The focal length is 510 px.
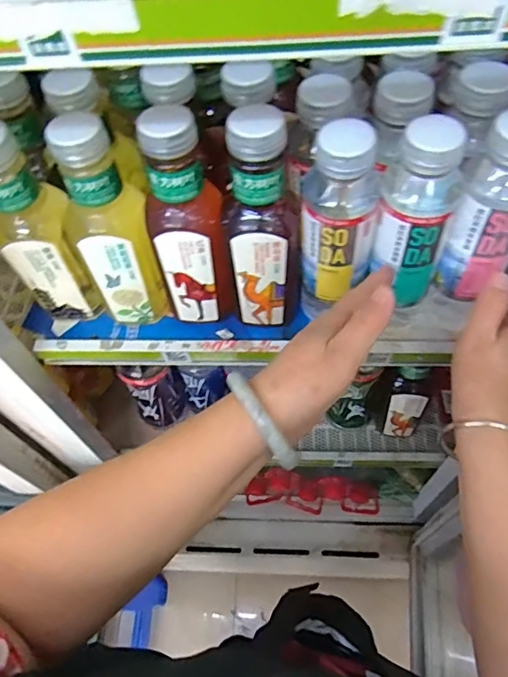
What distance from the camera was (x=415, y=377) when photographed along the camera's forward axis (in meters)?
0.632

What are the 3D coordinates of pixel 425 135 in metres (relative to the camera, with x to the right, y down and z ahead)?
(0.112, -0.133, 0.332)

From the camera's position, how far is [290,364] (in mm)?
319

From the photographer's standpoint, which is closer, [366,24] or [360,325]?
[366,24]

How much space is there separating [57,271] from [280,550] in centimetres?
67.9

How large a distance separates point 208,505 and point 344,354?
124 mm

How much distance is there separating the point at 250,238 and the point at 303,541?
67.9 cm

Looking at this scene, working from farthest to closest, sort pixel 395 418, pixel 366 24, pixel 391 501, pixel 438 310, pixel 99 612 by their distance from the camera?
pixel 391 501, pixel 395 418, pixel 438 310, pixel 99 612, pixel 366 24

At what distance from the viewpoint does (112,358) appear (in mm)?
484

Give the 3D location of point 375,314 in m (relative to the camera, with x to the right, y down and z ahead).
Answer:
(0.075, -0.015, 0.315)

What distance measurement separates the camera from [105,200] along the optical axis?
0.384m

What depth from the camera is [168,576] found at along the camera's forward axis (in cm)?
122.4

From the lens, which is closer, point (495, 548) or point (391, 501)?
point (495, 548)

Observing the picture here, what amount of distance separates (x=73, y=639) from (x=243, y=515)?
651 millimetres

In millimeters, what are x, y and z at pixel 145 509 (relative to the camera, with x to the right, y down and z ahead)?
(-64, 101, 301)

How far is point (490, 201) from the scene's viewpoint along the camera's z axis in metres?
0.366

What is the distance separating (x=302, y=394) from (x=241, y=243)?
0.147 m

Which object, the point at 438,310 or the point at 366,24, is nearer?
the point at 366,24

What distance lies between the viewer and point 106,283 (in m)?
0.450

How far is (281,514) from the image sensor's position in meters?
0.915

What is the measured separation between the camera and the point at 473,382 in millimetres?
360

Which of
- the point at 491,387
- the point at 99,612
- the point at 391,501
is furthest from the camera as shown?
the point at 391,501

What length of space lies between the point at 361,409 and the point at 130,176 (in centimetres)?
42.7
